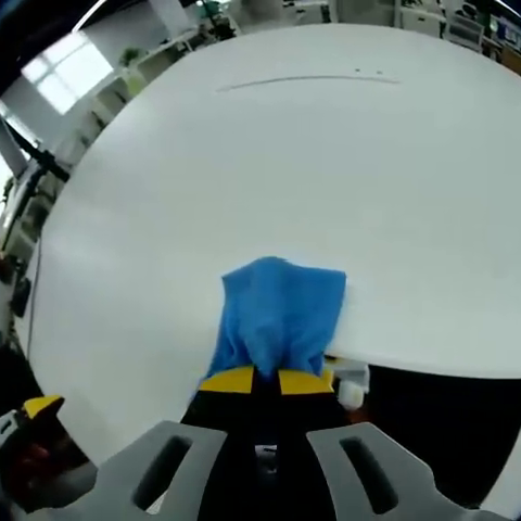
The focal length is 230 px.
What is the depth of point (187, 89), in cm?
38.4
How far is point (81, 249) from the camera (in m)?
0.270
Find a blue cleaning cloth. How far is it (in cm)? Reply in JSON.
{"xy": [281, 308], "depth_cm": 11.3}
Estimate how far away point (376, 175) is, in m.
0.164
